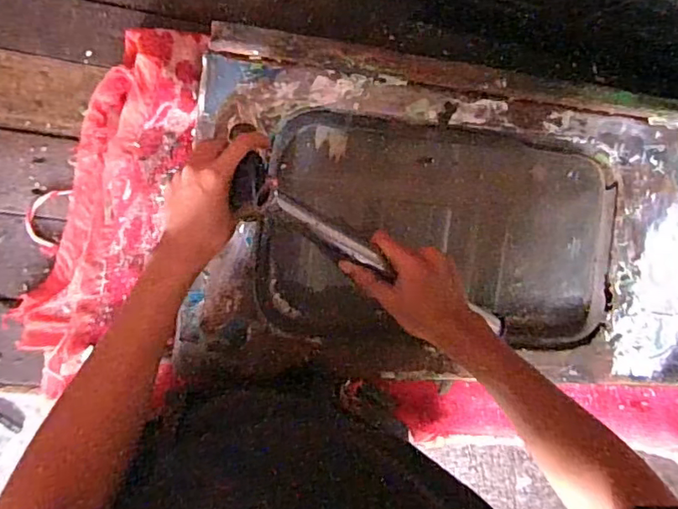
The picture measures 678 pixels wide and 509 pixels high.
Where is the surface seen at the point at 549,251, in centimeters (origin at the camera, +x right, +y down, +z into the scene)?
(27.9, -0.5, 70.2)

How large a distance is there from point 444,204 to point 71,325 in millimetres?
456

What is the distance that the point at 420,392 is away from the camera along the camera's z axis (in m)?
0.734

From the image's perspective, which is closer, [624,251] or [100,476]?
[100,476]

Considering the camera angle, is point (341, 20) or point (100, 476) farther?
point (341, 20)

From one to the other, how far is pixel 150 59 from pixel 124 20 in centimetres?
9.2

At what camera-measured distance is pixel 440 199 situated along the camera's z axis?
66.9cm

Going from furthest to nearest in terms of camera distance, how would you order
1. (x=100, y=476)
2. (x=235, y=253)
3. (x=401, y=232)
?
1. (x=401, y=232)
2. (x=235, y=253)
3. (x=100, y=476)

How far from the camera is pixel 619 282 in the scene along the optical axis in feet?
2.290

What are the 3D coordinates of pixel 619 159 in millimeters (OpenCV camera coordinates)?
(365, -124, 673)

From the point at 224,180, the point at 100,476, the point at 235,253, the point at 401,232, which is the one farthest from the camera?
the point at 401,232

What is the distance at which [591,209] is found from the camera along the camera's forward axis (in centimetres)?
69.3

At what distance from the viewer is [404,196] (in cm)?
66.4

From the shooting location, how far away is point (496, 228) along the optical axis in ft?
2.252

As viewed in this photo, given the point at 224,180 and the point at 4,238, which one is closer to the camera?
the point at 224,180

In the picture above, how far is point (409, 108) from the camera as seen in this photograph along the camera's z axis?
2.058 ft

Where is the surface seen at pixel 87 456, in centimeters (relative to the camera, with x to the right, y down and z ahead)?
(-18.7, 15.0, 44.3)

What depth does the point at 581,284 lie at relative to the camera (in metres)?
0.705

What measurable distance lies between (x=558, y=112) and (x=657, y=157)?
160 mm

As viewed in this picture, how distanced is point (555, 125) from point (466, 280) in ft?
0.737

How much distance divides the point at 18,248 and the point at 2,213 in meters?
0.043

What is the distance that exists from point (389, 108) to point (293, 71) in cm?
11.9

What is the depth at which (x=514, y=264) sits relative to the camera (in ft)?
2.289
